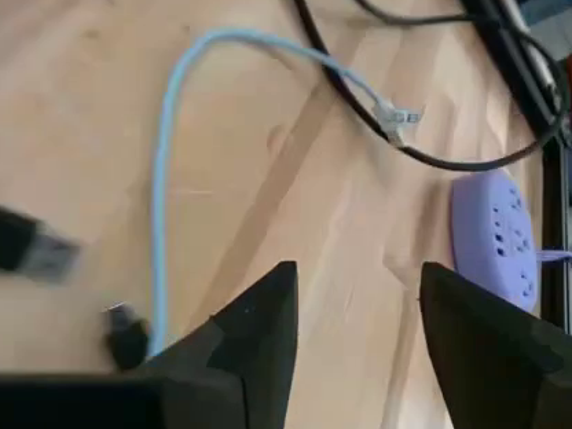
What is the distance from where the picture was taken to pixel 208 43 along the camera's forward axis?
195 millimetres

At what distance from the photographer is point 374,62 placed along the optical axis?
0.940ft

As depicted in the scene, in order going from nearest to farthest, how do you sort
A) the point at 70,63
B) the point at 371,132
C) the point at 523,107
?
the point at 70,63 < the point at 371,132 < the point at 523,107

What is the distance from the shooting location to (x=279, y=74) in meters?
0.222

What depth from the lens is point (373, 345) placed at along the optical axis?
226 millimetres

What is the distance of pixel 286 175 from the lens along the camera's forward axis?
210 mm

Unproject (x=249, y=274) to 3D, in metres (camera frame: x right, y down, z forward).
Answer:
(-0.014, 0.024, 0.183)

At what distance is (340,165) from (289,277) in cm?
15.3

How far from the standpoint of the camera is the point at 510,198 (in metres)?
0.322

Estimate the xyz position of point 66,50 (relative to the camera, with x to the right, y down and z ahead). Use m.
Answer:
(-0.073, -0.055, 0.152)

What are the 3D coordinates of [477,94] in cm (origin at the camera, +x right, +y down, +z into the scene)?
(18.0, -11.3, 40.2)

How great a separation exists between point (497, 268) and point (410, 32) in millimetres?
188

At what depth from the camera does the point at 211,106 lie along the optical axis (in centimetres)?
18.9

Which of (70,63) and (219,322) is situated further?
(70,63)

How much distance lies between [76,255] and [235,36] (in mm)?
123

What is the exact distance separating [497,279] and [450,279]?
0.225m

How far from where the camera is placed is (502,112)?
44.0 centimetres

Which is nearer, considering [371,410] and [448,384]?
[448,384]

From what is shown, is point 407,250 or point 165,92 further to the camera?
point 407,250

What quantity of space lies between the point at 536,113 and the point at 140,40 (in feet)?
1.554

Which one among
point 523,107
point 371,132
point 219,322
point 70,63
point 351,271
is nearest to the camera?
point 219,322

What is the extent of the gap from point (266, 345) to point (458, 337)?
0.038 meters

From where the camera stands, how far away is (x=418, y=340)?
10.03 inches
